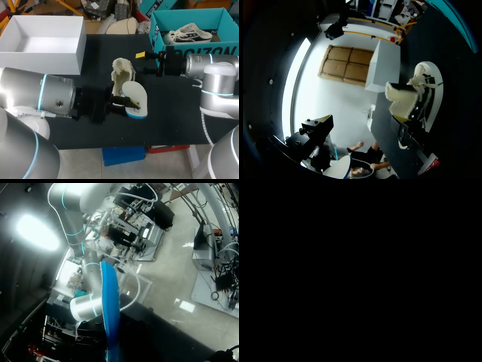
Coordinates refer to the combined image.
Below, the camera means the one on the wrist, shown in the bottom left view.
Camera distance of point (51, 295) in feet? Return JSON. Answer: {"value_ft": 16.9}
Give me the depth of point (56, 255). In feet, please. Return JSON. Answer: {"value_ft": 16.1}
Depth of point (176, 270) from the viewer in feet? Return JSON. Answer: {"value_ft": 3.9}
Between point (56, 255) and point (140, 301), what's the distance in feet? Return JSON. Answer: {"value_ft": 18.2}
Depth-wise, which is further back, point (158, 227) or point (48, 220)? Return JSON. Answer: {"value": "point (48, 220)"}
